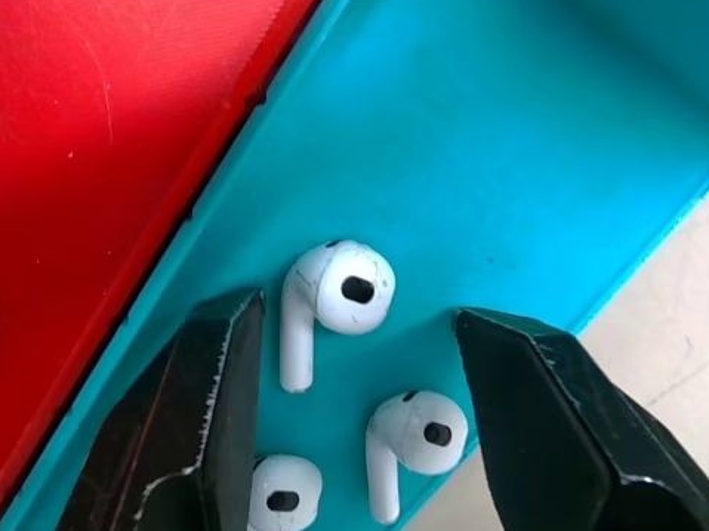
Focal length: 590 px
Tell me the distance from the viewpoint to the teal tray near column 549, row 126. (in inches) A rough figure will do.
I'd say 4 in.
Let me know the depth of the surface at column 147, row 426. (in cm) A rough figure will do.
Somewhere near 6 cm.
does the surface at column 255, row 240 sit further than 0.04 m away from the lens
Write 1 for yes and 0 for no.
1
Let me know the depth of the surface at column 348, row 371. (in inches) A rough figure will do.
The depth is 4 in.
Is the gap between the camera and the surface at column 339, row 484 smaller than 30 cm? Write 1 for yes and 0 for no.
1
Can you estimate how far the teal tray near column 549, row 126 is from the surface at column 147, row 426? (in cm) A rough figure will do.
The distance is about 8 cm.
